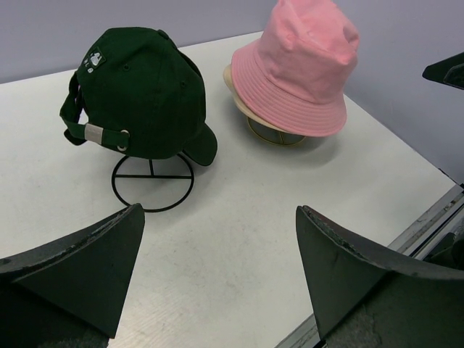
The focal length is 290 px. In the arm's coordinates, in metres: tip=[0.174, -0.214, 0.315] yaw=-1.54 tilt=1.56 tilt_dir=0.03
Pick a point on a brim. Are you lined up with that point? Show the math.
Brim: at (299, 116)
Going straight down, the gripper lands at: (187, 327)
Offset right in the picture: about 0.153 m
Offset up in the picture: about 0.315 m
Picture right, in the arm's axes = (cos(yaw), sin(yaw)) = (cos(-1.54), sin(-1.54)) = (0.031, -1.000)
Picture up, in the arm's axes = (-sin(yaw), cos(yaw)) = (1.000, 0.031)
Move = offset right * picture right + offset up * picture up = 0.153 * (0.031, -1.000) + 0.315 * (1.000, 0.031) = (0.320, -0.143) m
Goal = tip + move = (0.174, -0.214) + (0.320, -0.143) = (0.494, -0.357) m
Length of the move = sqrt(0.320^2 + (-0.143)^2) = 0.350 m
Lined up (within 0.02 m)? 0.350 >= 0.02, so no
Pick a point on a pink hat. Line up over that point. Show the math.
Pink hat: at (291, 74)
Going straight down, the gripper lands at: (187, 327)
Offset right in the picture: about 0.122 m
Offset up in the picture: about 0.344 m
Picture right, in the arm's axes = (cos(yaw), sin(yaw)) = (cos(-1.54), sin(-1.54)) = (0.031, -1.000)
Picture up, in the arm's axes = (-sin(yaw), cos(yaw)) = (1.000, 0.031)
Move = offset right * picture right + offset up * picture up = 0.122 * (0.031, -1.000) + 0.344 * (1.000, 0.031) = (0.348, -0.111) m
Goal = tip + move = (0.174, -0.214) + (0.348, -0.111) = (0.522, -0.325) m
Length of the move = sqrt(0.348^2 + (-0.111)^2) = 0.365 m
Lined up already (within 0.02 m)? 0.365 >= 0.02, so no
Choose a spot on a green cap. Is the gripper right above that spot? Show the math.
Green cap: at (138, 87)
Going straight down, the gripper lands at: (187, 327)
Offset right in the picture: about -0.086 m
Offset up in the picture: about 0.187 m
Picture right, in the arm's axes = (cos(yaw), sin(yaw)) = (cos(-1.54), sin(-1.54)) = (0.031, -1.000)
Picture up, in the arm's axes = (-sin(yaw), cos(yaw)) = (1.000, 0.031)
Move = offset right * picture right + offset up * picture up = -0.086 * (0.031, -1.000) + 0.187 * (1.000, 0.031) = (0.184, 0.092) m
Goal = tip + move = (0.174, -0.214) + (0.184, 0.092) = (0.358, -0.122) m
Length of the move = sqrt(0.184^2 + 0.092^2) = 0.206 m
Lined up (within 0.02 m)? 0.206 >= 0.02, so no
